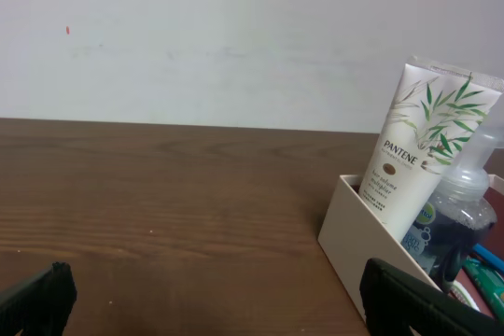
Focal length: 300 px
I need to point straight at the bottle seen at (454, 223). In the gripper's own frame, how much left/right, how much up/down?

21.2 cm right; 8.5 cm down

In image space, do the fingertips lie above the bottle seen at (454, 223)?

no

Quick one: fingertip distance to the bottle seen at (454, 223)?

26.9 cm

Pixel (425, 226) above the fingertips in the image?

yes

